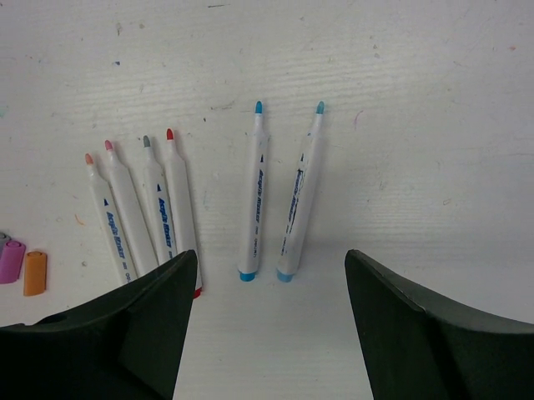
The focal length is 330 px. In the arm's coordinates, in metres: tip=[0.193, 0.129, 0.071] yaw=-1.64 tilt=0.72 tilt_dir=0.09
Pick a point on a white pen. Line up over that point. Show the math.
White pen: at (309, 166)
Where the gripper would land: (285, 216)
Offset right in the picture ≈ 0.015 m
Offset up in the picture ≈ 0.033 m
Picture right, in the arm's axes = (cos(yaw), sin(yaw)) = (cos(-1.64), sin(-1.64)) = (-0.069, -0.998)
Picture up, in the arm's axes = (-sin(yaw), cos(yaw)) = (0.998, -0.069)
Move = offset right × picture right + offset up × picture up = 0.015 × (-0.069, -0.998) + 0.033 × (0.998, -0.069) = (0.032, -0.017) m
New position = tip + move = (0.193, 0.129) + (0.032, -0.017) = (0.225, 0.112) m
Distance to move = √(0.032² + (-0.017)²) = 0.036 m
Already lined up (within 0.02 m)? 0.036 ≥ 0.02, so no
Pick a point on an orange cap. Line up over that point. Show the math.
Orange cap: at (36, 258)
Where the gripper would land: (285, 216)
Offset right in the picture ≈ -0.177 m
Offset up in the picture ≈ -0.032 m
Picture right, in the arm's axes = (cos(yaw), sin(yaw)) = (cos(-1.64), sin(-1.64)) = (-0.069, -0.998)
Picture up, in the arm's axes = (-sin(yaw), cos(yaw)) = (0.998, -0.069)
Move = offset right × picture right + offset up × picture up = -0.177 × (-0.069, -0.998) + (-0.032) × (0.998, -0.069) = (-0.020, 0.179) m
New position = tip + move = (0.193, 0.129) + (-0.020, 0.179) = (0.173, 0.308) m
Distance to move = √((-0.020)² + 0.179²) = 0.180 m
Already lined up (within 0.02 m)? 0.180 ≥ 0.02, so no
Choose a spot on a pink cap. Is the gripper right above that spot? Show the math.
Pink cap: at (13, 250)
Where the gripper would land: (285, 216)
Offset right in the picture ≈ -0.193 m
Offset up in the picture ≈ -0.027 m
Picture right, in the arm's axes = (cos(yaw), sin(yaw)) = (cos(-1.64), sin(-1.64)) = (-0.069, -0.998)
Picture up, in the arm's axes = (-sin(yaw), cos(yaw)) = (0.998, -0.069)
Move = offset right × picture right + offset up × picture up = -0.193 × (-0.069, -0.998) + (-0.027) × (0.998, -0.069) = (-0.014, 0.194) m
New position = tip + move = (0.193, 0.129) + (-0.014, 0.194) = (0.179, 0.323) m
Distance to move = √((-0.014)² + 0.194²) = 0.195 m
Lined up (within 0.02 m)? 0.195 ≥ 0.02, so no
